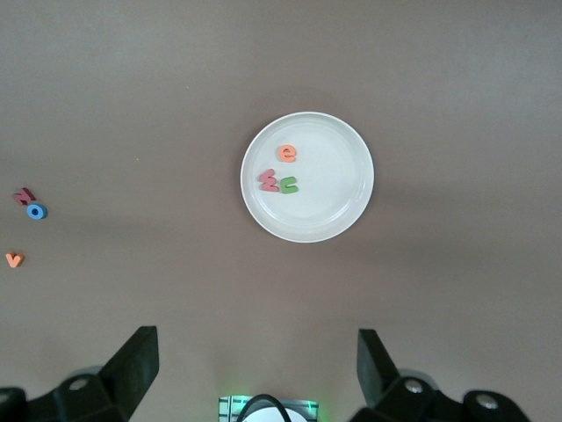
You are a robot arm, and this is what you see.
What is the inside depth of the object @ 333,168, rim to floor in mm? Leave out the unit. 19
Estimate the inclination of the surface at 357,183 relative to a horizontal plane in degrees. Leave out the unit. 28
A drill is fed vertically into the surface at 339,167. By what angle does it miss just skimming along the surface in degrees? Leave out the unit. 86
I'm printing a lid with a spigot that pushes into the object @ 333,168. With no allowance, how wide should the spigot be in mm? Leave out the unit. 188
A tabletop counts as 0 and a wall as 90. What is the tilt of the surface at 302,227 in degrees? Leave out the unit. 24
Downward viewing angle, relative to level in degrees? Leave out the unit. 72
